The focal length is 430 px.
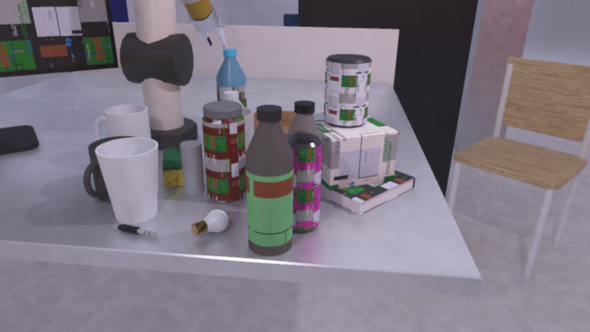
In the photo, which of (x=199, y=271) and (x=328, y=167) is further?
(x=328, y=167)

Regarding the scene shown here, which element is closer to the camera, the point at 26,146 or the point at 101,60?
the point at 26,146

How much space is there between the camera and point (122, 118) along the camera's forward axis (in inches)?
29.43

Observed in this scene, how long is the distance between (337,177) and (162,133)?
0.414m

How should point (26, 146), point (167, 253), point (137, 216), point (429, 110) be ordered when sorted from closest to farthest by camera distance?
point (167, 253)
point (137, 216)
point (26, 146)
point (429, 110)

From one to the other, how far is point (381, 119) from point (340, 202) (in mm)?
511

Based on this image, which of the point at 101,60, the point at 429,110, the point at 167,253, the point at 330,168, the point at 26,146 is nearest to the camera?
the point at 167,253

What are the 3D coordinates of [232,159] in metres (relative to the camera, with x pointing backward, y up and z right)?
(-0.661, 0.011, -0.096)

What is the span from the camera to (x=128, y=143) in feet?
2.127

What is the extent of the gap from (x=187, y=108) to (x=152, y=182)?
62.8 centimetres

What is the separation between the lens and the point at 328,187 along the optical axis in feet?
2.266

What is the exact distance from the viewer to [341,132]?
689 millimetres

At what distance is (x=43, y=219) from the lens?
637 millimetres

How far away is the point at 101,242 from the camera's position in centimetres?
58.1

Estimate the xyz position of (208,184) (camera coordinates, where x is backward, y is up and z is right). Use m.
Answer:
(-0.688, -0.030, -0.138)

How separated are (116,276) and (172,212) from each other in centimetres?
134.5

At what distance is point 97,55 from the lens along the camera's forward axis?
976mm

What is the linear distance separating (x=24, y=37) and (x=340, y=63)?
26.55 inches

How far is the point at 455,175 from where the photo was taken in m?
1.939

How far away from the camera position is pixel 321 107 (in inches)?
49.06

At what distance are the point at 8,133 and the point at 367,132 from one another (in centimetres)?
80.3

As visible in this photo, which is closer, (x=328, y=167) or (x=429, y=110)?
(x=328, y=167)

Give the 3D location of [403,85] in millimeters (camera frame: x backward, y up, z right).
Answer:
(-2065, 384, 522)
